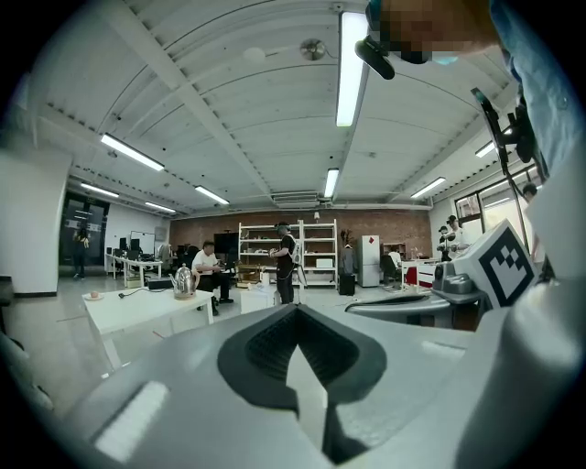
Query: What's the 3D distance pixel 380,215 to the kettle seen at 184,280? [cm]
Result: 516.4 cm
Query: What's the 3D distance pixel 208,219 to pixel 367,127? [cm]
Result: 563.5 cm
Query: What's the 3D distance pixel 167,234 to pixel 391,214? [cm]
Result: 869.3 cm
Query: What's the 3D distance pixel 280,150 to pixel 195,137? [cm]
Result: 145.8 cm
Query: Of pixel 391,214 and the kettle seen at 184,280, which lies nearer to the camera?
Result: the kettle seen at 184,280
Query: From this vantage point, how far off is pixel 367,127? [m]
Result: 1.599 m
